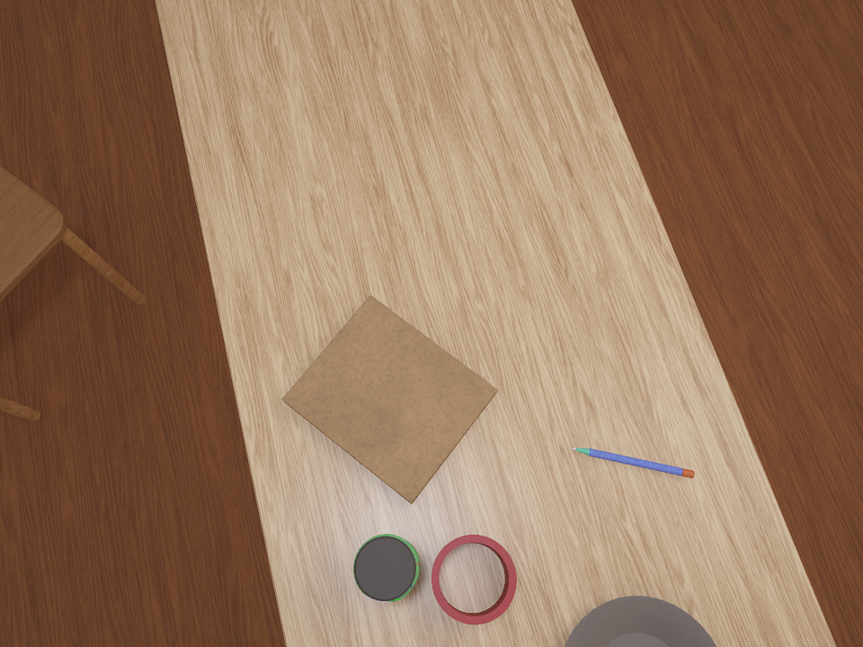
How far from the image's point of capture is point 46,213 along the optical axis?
1488mm

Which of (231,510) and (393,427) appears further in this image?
(231,510)

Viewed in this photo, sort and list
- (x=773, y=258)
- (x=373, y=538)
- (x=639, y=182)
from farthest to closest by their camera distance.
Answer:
(x=773, y=258) → (x=639, y=182) → (x=373, y=538)

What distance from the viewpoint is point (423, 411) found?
876 mm

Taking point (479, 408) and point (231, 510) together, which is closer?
point (479, 408)

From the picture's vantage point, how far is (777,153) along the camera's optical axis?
2.047 m

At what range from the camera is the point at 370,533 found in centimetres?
85.5

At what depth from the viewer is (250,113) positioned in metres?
1.025

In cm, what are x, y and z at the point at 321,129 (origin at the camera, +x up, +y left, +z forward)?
(26.8, 15.3, 101.7)

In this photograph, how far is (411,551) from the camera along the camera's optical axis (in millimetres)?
723

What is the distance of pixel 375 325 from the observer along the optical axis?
90.9 centimetres

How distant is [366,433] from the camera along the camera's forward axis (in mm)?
868

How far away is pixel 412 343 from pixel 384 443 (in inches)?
4.97

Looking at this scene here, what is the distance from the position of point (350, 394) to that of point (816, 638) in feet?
1.954

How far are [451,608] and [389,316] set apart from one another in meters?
0.346

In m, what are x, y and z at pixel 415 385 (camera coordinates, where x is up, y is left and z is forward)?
(-0.074, 0.019, 0.886)

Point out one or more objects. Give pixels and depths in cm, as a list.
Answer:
- pen (636,462): 87.0 cm

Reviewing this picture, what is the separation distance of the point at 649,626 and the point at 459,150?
639 millimetres
